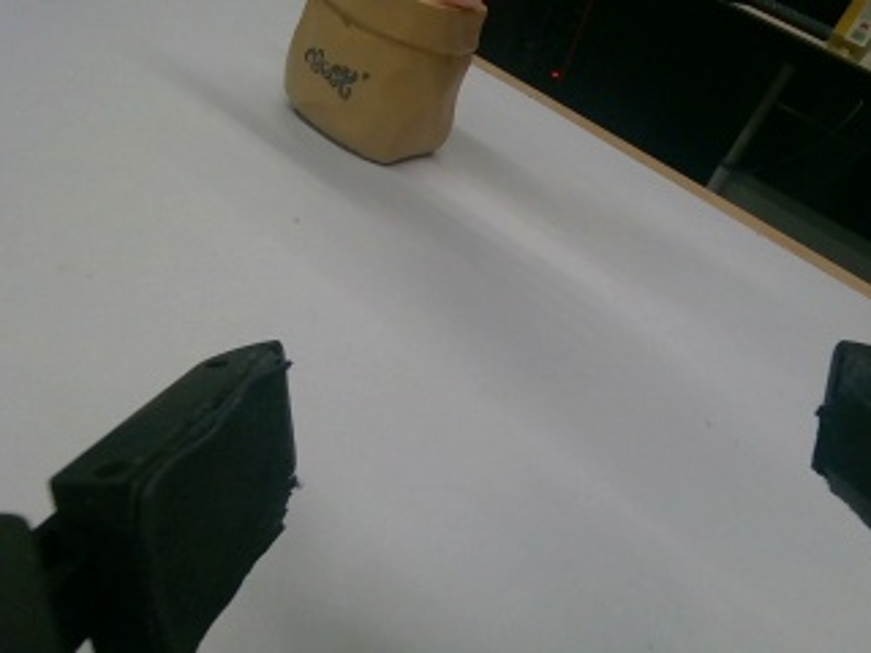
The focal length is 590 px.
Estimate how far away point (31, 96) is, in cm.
23.0
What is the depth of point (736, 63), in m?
1.48
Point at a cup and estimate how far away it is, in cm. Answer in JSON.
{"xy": [379, 74], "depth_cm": 26.1}
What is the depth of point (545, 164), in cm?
36.7
